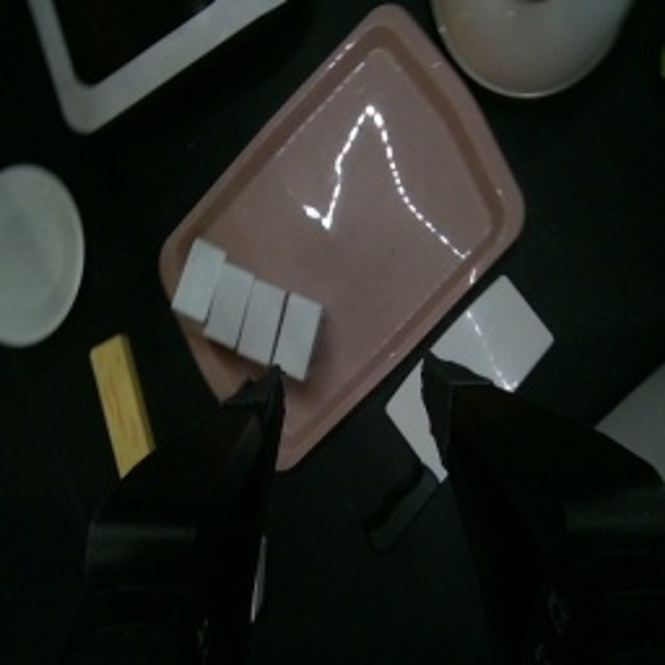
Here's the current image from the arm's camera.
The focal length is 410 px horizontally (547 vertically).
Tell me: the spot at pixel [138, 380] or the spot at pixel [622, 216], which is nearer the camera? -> the spot at pixel [622, 216]
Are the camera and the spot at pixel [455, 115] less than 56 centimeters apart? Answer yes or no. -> yes
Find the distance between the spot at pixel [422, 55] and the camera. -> about 27.3 centimeters
